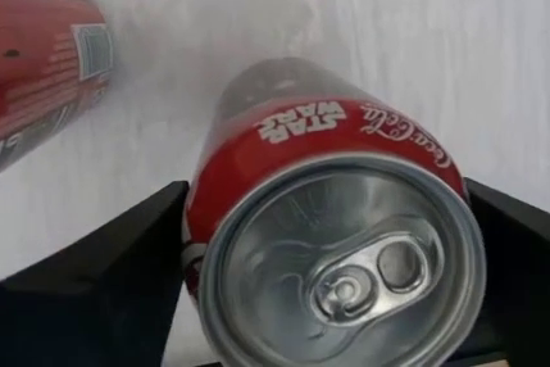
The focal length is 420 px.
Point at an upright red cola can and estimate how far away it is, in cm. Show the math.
Pixel: (336, 245)
Edge pixels: (183, 220), (475, 220)
Size in pixels = 475 − 183 = 292 px
Physical size ≈ 5.6 cm
Distance = focal length × physical size / size in pixels = 420 × 5.6 / 292 = 8.1 cm
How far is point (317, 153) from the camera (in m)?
0.073
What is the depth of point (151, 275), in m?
0.079
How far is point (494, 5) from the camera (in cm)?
18.8
